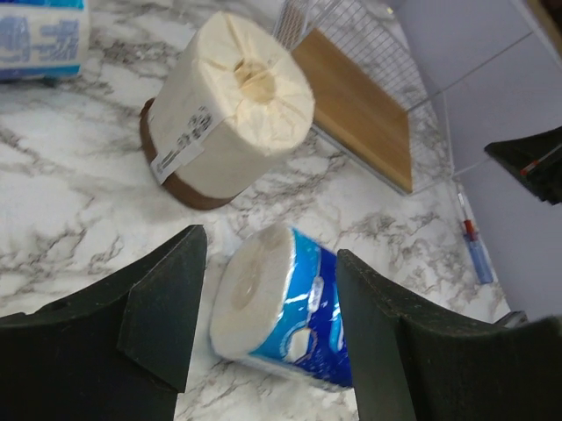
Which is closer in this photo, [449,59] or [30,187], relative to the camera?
[30,187]

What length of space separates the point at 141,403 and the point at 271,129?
20.3 cm

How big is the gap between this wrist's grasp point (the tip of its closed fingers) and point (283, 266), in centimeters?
8.6

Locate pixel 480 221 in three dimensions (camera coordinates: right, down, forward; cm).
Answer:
(41.7, 1.4, 72.1)

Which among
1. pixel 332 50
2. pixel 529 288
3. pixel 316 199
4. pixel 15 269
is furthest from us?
pixel 529 288

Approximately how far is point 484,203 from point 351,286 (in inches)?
28.93

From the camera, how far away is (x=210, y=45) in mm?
232

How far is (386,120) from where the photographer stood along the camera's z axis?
22.57 inches

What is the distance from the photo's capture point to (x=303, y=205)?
0.405 meters

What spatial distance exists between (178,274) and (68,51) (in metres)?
0.207

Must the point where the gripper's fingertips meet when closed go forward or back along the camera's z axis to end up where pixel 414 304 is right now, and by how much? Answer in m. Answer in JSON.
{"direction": "back", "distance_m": 0.064}

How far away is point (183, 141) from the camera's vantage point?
251mm

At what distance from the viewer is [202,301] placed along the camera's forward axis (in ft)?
0.407

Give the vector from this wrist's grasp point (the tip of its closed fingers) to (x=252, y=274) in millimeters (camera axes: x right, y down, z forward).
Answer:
(-17, 26, 112)

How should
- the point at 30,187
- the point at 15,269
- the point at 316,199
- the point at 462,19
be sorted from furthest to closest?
the point at 462,19 → the point at 316,199 → the point at 30,187 → the point at 15,269

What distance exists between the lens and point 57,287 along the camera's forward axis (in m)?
0.231

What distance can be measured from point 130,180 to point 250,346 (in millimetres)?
169

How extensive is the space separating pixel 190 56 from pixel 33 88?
13.7cm

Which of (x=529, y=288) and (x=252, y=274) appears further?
(x=529, y=288)

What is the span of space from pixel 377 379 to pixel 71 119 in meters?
0.298

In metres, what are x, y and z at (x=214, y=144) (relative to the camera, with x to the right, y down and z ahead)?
(-0.047, -0.049, 0.237)

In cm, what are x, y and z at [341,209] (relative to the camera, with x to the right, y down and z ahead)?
(7.5, -0.7, 44.6)

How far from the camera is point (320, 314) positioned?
0.761 ft

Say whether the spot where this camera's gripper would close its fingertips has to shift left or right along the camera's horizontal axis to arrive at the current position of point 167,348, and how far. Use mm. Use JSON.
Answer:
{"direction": "left", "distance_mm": 23}

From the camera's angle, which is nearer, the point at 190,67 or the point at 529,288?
the point at 190,67

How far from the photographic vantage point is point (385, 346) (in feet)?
0.206

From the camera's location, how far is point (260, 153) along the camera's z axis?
0.238 meters
